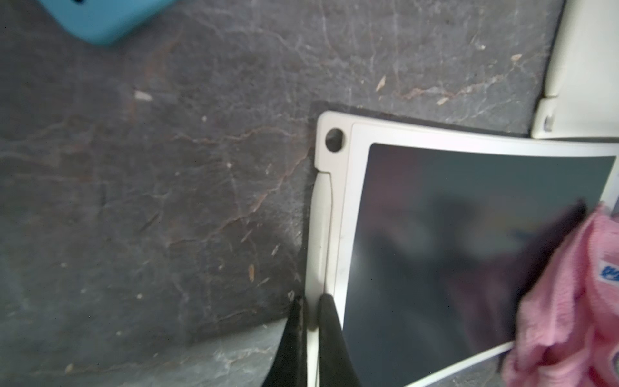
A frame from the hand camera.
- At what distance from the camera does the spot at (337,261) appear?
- 93mm.
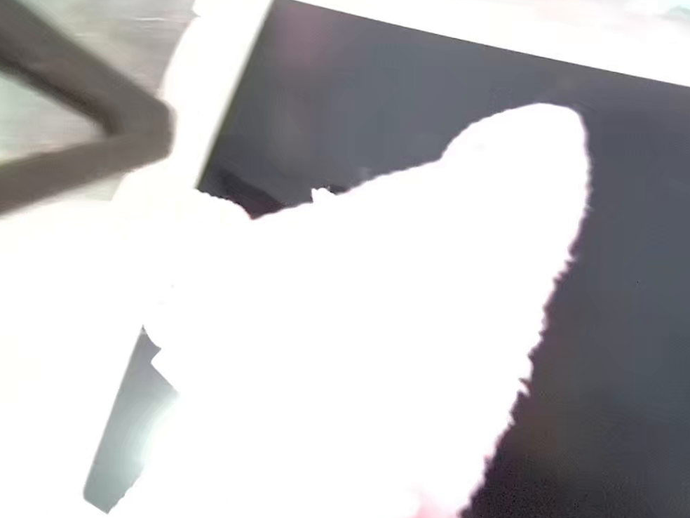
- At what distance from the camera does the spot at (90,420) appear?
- 145mm.
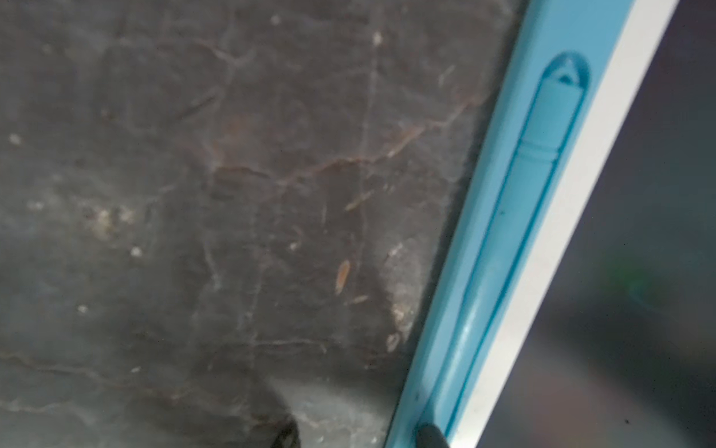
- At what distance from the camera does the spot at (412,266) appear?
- 81mm.
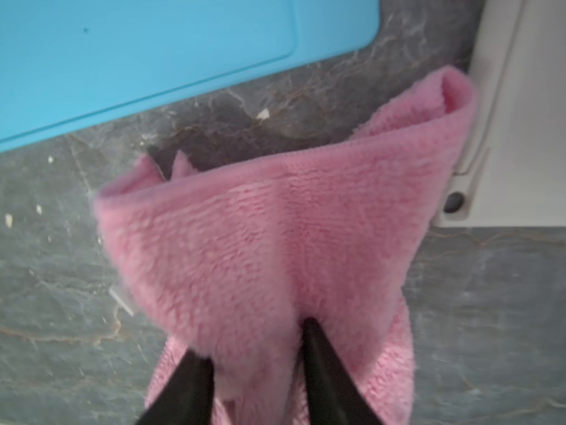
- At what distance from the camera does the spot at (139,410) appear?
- 147mm.
